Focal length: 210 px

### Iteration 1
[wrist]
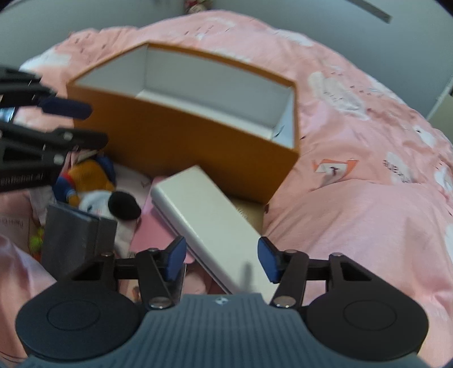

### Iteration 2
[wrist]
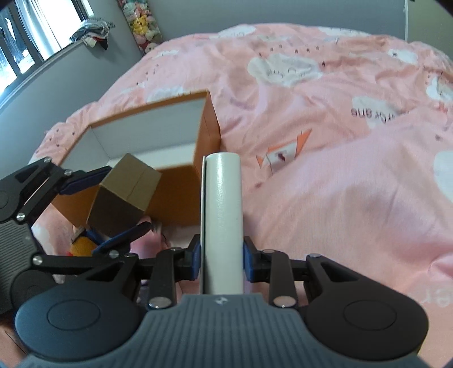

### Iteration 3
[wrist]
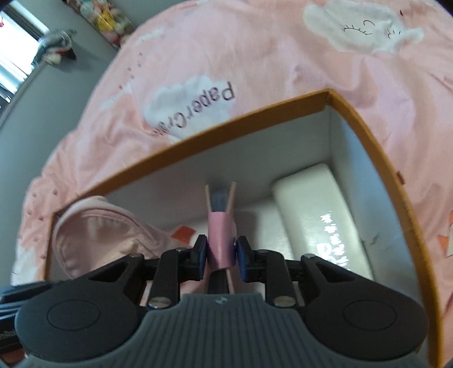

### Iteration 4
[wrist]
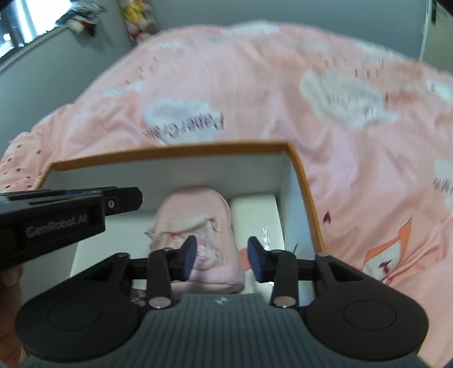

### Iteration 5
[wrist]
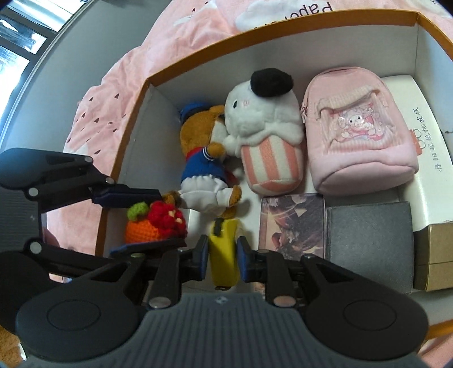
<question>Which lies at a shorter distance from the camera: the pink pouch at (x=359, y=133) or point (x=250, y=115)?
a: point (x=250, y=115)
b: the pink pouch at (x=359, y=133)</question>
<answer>b</answer>
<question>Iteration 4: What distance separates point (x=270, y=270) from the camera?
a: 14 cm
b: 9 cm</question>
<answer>b</answer>
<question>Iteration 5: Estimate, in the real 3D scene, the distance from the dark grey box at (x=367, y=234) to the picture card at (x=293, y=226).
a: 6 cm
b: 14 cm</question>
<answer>a</answer>
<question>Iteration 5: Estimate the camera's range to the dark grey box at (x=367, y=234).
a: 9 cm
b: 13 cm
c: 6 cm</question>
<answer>b</answer>
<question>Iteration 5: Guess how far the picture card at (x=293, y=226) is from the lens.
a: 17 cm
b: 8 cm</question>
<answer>a</answer>
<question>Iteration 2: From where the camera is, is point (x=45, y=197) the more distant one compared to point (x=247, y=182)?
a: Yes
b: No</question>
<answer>b</answer>
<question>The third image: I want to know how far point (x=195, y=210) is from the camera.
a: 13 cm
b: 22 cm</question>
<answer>b</answer>
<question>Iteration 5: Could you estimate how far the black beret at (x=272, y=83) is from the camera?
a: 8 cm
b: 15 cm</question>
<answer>b</answer>
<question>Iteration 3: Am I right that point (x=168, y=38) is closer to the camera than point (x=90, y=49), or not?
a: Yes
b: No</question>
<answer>a</answer>
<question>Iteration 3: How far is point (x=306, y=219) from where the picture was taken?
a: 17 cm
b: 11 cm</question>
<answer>a</answer>
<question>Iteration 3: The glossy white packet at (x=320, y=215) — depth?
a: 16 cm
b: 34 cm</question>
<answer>a</answer>
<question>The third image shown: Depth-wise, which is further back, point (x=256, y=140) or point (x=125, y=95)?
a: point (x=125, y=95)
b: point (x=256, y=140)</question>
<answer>a</answer>
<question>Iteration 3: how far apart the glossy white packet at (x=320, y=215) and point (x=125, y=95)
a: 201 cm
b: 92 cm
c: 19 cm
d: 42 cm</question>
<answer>d</answer>
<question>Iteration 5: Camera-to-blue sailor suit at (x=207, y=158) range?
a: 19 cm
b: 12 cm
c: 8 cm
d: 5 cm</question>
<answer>a</answer>
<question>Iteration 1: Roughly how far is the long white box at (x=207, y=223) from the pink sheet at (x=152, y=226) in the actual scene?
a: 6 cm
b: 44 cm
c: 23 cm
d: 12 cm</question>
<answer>a</answer>
